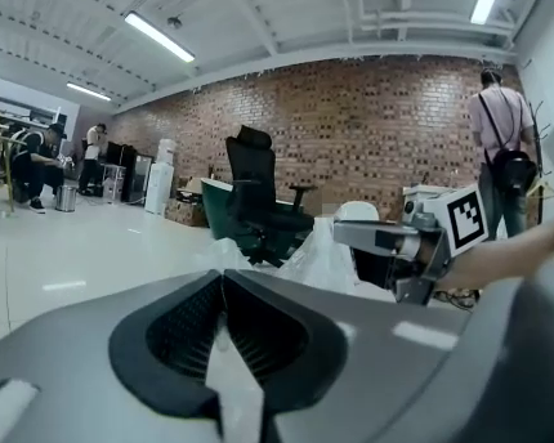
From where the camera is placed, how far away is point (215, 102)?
2652mm

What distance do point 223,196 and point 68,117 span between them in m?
5.938

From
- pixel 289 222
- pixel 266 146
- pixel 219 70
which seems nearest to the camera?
pixel 289 222

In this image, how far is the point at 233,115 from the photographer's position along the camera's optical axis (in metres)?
2.565

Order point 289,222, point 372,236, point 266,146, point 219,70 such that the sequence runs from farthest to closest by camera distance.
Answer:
point 219,70, point 266,146, point 289,222, point 372,236

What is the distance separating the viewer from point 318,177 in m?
2.264

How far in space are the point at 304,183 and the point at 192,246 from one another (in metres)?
1.439

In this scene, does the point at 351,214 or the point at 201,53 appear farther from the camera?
the point at 201,53

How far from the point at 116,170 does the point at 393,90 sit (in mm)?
4830

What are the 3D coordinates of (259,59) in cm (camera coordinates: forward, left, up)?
(235.7, 13.6, 245.1)

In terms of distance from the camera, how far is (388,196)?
205.4 centimetres

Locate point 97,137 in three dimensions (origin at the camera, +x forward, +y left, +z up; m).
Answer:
(2.586, 3.574, 1.589)

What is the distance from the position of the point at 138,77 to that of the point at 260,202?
433.7cm

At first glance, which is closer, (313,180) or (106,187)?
(313,180)

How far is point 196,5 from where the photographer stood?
1.369m

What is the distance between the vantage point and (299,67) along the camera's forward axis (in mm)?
2215

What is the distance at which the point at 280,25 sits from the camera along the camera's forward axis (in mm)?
1854

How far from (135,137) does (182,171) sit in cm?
200.6

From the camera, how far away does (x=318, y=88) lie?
2.167 metres

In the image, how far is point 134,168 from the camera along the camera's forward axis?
2851 mm

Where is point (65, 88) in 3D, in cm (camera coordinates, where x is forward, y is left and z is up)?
(223.4, 517.8, 316.8)

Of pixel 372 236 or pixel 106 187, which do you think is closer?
pixel 372 236

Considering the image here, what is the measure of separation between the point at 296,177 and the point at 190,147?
6.181ft
